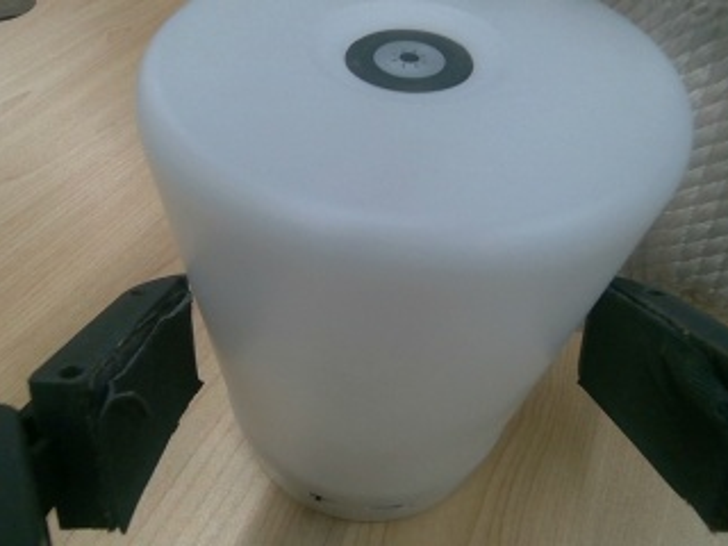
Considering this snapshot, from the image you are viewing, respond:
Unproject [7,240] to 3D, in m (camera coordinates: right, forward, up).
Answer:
(-0.151, 0.199, 0.014)

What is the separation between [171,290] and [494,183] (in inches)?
2.26

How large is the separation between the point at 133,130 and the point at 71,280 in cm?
9.7

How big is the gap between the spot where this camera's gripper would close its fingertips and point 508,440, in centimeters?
8.2

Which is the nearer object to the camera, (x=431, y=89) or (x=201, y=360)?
(x=431, y=89)

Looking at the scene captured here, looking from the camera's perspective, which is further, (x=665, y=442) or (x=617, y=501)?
(x=617, y=501)

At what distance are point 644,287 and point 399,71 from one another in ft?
0.184

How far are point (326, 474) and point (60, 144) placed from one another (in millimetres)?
227

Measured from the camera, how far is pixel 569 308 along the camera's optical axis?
6.7 centimetres

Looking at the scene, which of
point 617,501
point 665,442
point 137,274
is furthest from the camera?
point 137,274

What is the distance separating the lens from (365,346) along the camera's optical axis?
0.211 feet

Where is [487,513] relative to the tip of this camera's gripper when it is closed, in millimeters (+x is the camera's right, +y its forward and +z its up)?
(34, 36, -64)

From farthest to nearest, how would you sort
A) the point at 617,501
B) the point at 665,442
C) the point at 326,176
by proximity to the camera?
the point at 617,501
the point at 665,442
the point at 326,176

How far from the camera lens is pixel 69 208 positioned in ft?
0.697

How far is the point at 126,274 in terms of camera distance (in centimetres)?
19.3

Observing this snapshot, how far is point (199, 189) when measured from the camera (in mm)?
56

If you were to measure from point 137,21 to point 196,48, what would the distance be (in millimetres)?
314

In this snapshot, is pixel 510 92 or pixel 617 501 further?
pixel 617 501

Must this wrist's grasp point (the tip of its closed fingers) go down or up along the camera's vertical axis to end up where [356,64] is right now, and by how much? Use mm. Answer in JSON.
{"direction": "up", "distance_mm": 35}

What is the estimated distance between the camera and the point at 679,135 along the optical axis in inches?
2.44

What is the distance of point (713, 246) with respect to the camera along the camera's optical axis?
0.363ft

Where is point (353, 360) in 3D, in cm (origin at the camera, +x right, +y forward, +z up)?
(-0.1, 6.5, -1.2)

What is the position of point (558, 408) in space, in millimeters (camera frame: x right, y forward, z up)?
(66, 172, -46)

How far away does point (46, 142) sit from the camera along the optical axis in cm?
23.9

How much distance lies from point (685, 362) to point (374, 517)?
9.9 centimetres

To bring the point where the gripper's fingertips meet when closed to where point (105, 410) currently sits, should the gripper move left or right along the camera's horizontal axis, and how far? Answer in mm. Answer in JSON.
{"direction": "left", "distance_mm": 37}

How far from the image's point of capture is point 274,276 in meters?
0.057
